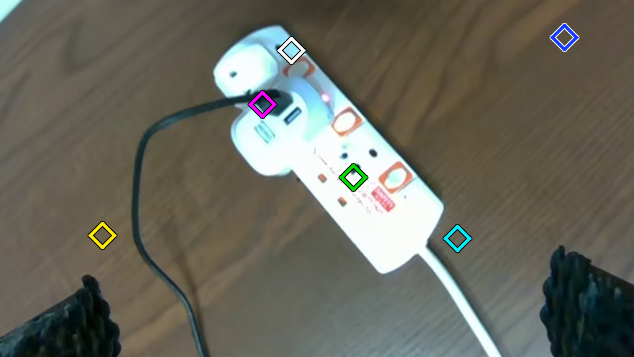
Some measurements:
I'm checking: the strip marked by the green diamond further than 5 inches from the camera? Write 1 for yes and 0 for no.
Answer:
1
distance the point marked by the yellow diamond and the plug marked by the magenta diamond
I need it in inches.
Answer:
approximately 8.2 inches
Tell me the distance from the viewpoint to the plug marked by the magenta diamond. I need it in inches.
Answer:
approximately 11.5 inches
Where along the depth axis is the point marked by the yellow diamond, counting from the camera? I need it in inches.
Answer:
approximately 15.3 inches
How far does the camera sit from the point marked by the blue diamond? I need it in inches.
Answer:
approximately 12.3 inches
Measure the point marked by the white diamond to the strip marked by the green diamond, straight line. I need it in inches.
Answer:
approximately 4.3 inches
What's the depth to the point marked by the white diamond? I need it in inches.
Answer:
approximately 13.1 inches
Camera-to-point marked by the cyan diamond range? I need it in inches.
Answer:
approximately 12.7 inches
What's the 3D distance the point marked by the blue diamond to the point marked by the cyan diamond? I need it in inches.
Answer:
approximately 6.5 inches
